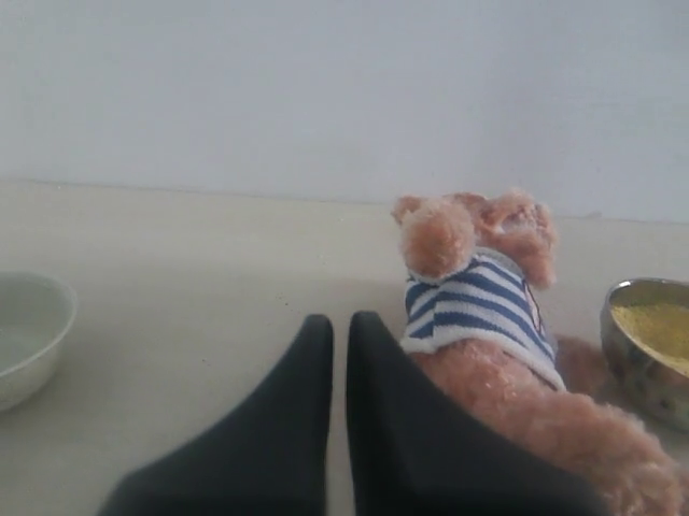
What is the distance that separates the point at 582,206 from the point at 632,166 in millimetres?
81

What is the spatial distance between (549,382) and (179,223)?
0.466 meters

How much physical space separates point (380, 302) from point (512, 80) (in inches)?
13.69

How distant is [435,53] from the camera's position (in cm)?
65.1

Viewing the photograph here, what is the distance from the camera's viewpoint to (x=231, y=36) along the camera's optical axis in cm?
63.9

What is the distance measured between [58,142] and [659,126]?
78.7cm

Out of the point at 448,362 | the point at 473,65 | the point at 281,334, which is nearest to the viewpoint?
the point at 448,362

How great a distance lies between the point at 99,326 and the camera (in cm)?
45.5

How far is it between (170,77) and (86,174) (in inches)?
7.33

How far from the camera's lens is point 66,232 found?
1.965 ft

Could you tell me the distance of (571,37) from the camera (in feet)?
2.115

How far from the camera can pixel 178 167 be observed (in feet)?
2.366

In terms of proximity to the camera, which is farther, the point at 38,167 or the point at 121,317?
the point at 38,167

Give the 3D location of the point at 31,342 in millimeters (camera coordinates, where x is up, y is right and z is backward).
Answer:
(-85, -243, -418)

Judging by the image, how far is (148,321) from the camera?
46.5 cm

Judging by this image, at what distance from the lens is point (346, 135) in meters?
0.701

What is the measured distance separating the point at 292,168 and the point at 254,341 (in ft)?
1.069

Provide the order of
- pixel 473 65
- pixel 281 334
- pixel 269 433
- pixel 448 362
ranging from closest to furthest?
pixel 269 433 < pixel 448 362 < pixel 281 334 < pixel 473 65

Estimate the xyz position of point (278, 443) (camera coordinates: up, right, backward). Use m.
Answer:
(-0.027, -0.008, -0.069)

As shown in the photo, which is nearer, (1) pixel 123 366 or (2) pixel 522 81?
(1) pixel 123 366

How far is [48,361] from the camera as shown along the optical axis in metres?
0.369

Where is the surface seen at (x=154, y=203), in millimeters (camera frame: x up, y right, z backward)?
(39, -243, -687)

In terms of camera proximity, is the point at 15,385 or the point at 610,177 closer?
the point at 15,385
